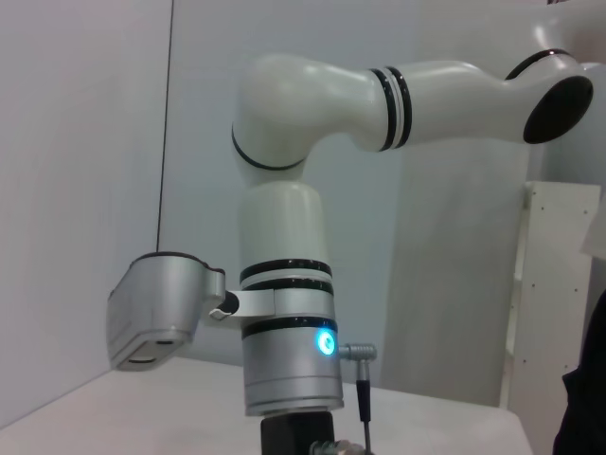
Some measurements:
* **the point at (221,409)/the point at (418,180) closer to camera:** point at (221,409)
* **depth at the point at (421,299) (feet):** 6
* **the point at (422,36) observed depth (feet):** 6
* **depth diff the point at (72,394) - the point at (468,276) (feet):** -4
